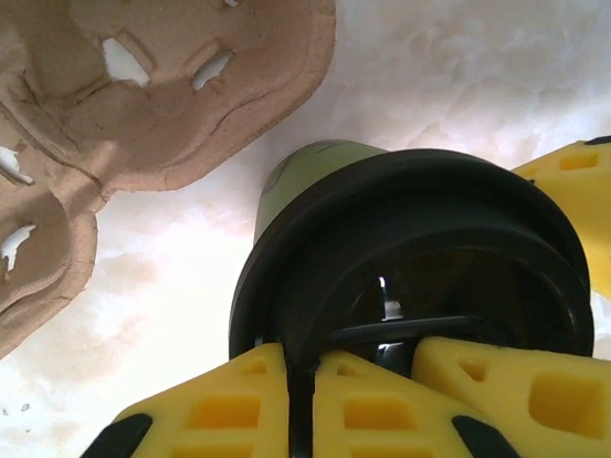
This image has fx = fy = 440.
Would the black lid near (415, 229) mostly fit inside a crop of the image's left half? Answer in JSON. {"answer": "no"}
If the two were slid sideways, each keeping its distance from the camera, until they overlapped in the picture, which of the carrier near (118, 74) or the black lid near (415, 229) would be on top? Answer in JSON. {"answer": "the black lid"}
If I poke the right side of the carrier near (118, 74), as seen in the image, does it move closer to the black lid near (415, 229)? Answer in JSON. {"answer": "no"}
Suppose we store range-from-camera for the carrier near (118, 74) and the black lid near (415, 229). Which gets the minimum of the two ranges, the black lid near (415, 229) or the carrier near (118, 74)? Answer in JSON. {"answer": "the black lid"}
